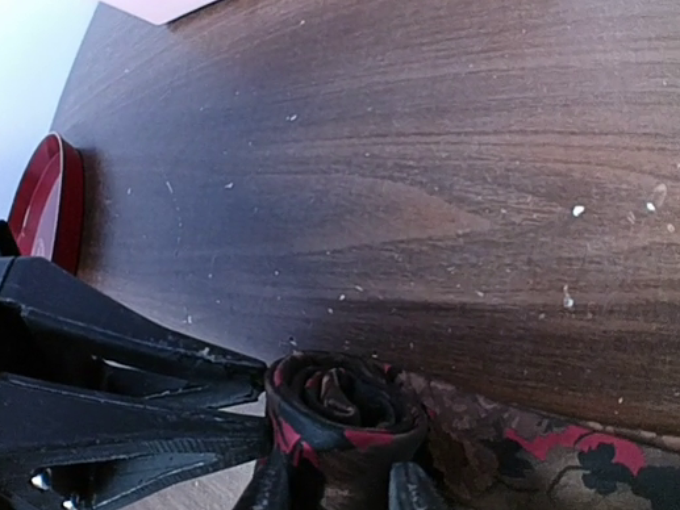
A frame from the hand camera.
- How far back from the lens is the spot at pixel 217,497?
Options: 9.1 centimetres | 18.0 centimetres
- 18.0 centimetres
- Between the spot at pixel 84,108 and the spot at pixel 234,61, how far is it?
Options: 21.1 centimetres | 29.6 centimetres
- 29.6 centimetres
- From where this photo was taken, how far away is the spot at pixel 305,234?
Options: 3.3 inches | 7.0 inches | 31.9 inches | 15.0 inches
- 7.0 inches
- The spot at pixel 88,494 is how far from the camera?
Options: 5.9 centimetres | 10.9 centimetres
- 10.9 centimetres
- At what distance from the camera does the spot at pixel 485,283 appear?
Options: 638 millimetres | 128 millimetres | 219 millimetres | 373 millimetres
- 128 millimetres
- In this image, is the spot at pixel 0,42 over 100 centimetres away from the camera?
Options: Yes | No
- No
